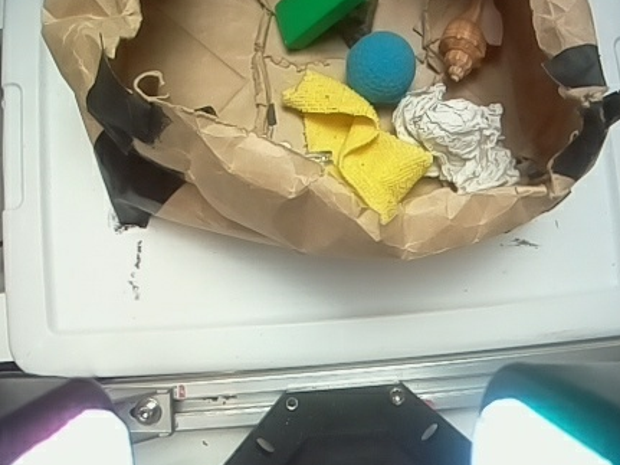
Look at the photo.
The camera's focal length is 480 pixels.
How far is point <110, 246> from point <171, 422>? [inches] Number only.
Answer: 4.4
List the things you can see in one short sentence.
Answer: There is a brown paper bag with black tape, a blue ball, a yellow cloth, crumpled white paper, a green block and a brown shell-like object on a white surface, with gripper parts and a metal rail below.
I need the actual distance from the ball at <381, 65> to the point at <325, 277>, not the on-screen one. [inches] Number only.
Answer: 5.0
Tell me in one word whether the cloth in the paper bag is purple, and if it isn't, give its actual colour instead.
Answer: Yellow
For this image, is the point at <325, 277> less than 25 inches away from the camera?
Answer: yes
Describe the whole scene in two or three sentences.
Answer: An open brown paper bag with its edge rolled down and patches of black tape sits on a white plastic surface, holding a blue ball, a yellow cloth, crumpled white paper, a green block and a brown spiral object that looks like a shell. Dark marks and bits of debris are visible on the white surface. Along the bottom edge are a metal rail, a black bracket-like part and two bright, glowing shapes at the corners.
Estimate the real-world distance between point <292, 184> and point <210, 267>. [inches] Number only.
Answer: 4.8
